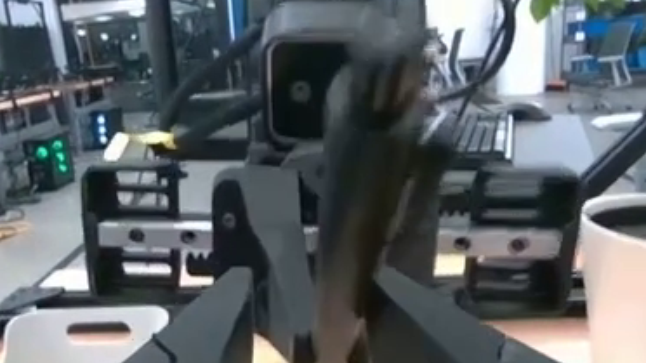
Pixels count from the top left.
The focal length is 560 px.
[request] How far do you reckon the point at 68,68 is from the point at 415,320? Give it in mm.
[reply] It's about 5703 mm.
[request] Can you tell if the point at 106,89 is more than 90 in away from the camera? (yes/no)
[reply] yes
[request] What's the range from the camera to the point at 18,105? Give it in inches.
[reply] 176.8 in, roughly.
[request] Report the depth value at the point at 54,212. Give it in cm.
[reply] Somewhere near 395.8 cm.
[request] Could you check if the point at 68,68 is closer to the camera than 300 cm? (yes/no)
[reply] no
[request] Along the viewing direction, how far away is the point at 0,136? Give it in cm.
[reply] It's roughly 428.4 cm from the lens.
